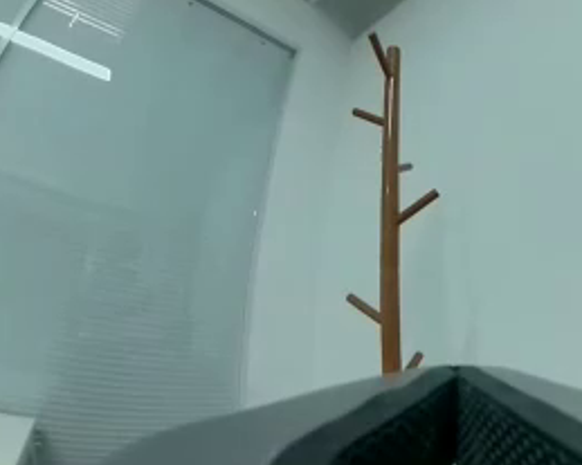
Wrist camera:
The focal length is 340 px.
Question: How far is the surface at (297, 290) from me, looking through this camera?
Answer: 115.8cm.

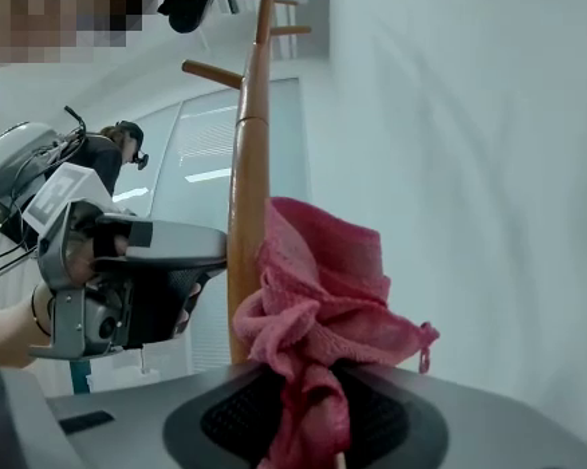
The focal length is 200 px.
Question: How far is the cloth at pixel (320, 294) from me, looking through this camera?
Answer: 9.5cm.

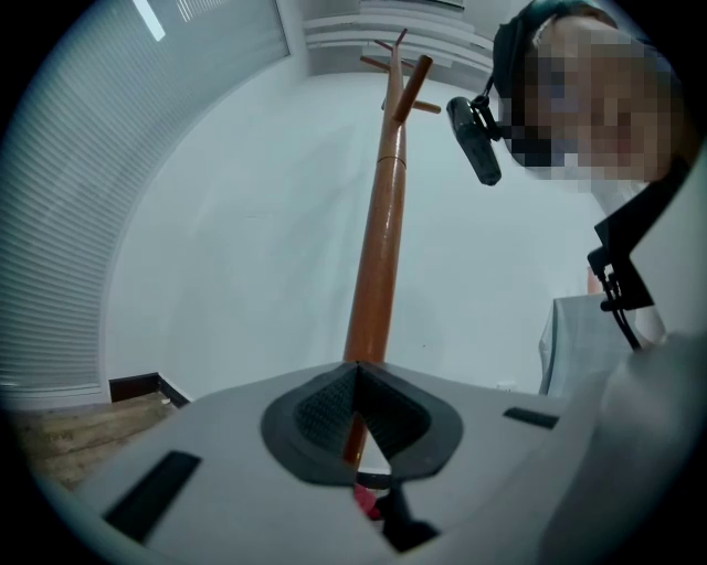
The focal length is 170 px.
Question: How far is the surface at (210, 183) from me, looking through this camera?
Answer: 49.7cm.

